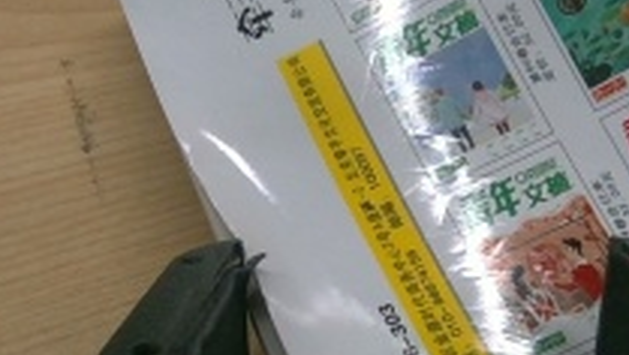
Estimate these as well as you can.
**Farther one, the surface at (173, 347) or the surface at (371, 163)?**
The surface at (371, 163)

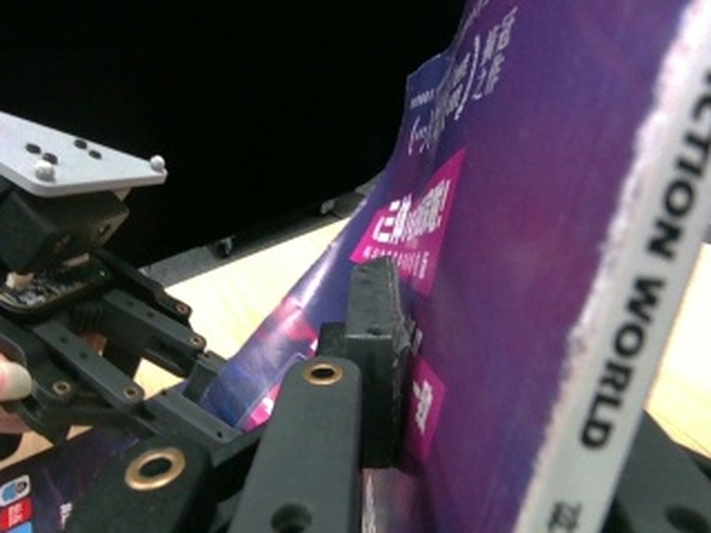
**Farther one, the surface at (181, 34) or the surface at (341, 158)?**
The surface at (341, 158)

